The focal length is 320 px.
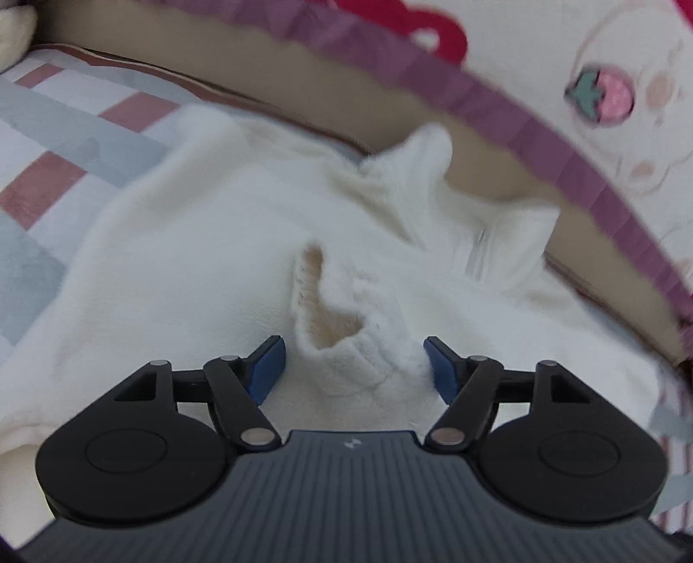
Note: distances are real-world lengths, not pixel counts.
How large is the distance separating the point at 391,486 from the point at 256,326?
11.2cm

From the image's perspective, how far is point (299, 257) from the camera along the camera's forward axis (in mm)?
175

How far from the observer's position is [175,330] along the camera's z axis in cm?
13.2

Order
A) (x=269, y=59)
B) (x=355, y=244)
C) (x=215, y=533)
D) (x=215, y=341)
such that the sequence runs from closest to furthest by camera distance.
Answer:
1. (x=215, y=533)
2. (x=215, y=341)
3. (x=355, y=244)
4. (x=269, y=59)

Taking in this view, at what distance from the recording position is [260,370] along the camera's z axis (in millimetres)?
110

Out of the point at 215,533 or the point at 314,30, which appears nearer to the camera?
the point at 215,533

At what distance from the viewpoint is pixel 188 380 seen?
8.7 cm

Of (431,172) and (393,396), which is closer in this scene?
(393,396)

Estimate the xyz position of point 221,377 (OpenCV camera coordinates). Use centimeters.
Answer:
(-3.8, 2.9, 8.8)

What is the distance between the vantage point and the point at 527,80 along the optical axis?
0.198 metres

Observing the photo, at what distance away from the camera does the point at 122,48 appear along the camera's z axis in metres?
0.280

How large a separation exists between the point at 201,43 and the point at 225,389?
37.2 centimetres

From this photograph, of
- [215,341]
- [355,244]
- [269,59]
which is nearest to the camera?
[215,341]

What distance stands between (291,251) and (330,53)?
202mm

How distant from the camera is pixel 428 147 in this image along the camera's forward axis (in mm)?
245

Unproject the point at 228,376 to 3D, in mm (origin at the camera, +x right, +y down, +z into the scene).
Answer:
(-36, 29, 89)

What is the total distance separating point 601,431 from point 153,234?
0.678 ft

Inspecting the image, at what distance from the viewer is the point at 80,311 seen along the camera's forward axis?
0.371 ft

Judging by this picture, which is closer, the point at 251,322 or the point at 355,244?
the point at 251,322

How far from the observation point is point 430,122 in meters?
0.253

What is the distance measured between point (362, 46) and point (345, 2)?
1.93 inches

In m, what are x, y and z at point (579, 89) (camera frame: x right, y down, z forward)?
(0.192, -0.158, 0.181)

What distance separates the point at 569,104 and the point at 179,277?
0.310m
